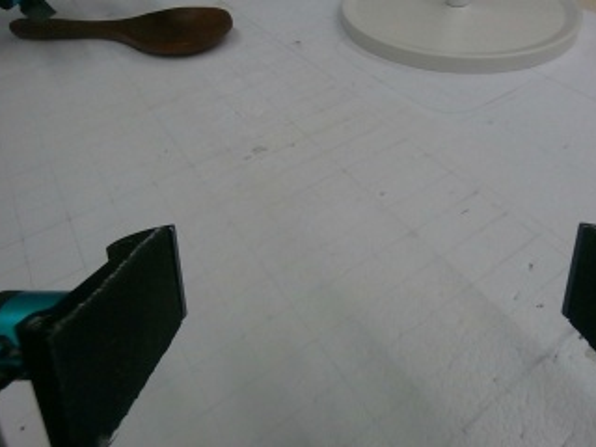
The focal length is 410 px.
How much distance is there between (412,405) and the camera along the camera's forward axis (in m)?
0.145

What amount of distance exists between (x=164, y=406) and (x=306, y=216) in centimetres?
10.7

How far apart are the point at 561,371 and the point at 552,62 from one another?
0.818ft

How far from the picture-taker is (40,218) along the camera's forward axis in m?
0.231

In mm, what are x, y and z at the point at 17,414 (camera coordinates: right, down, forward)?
(-105, 72, 160)

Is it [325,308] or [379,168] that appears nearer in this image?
[325,308]

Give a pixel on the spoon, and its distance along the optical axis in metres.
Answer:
(159, 28), 0.361 metres

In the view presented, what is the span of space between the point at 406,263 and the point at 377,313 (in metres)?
0.030

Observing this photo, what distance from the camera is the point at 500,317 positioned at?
16.3 cm

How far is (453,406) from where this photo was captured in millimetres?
143

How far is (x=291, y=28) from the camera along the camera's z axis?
0.366m

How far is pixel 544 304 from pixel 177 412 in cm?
15.5

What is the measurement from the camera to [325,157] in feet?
0.796

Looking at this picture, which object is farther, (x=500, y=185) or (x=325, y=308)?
(x=500, y=185)

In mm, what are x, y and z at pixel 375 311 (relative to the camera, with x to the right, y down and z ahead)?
(34, 38, 172)

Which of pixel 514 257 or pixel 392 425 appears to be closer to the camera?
pixel 392 425

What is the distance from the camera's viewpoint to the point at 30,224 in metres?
0.229

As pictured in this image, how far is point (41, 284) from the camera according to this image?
0.201m
